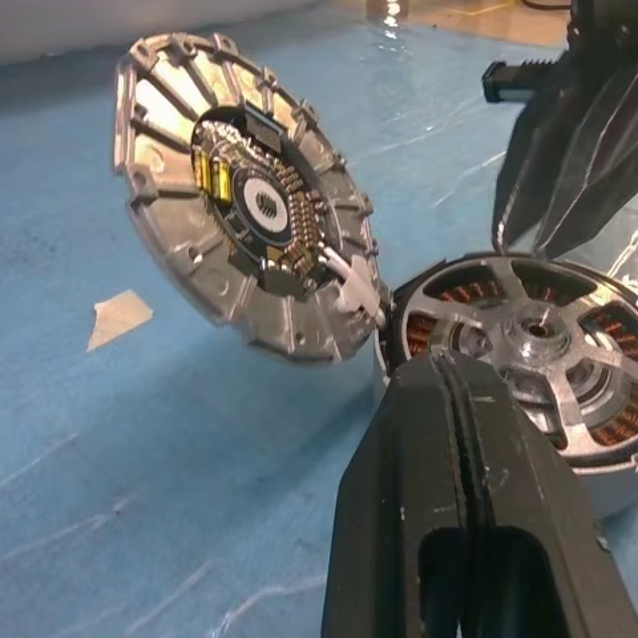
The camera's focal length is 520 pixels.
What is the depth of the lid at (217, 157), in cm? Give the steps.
Physical size ≈ 8.6 cm
Edges: (145, 40), (342, 359)
Apparent size = √((342 − 145)² + (359 − 40)²) = 375 px
Distance from the camera = focal length × physical size / apparent size = 520 × 8.6 / 375 = 11.9 cm
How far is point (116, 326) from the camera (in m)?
0.21
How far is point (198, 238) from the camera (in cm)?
10.7
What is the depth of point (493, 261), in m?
0.18
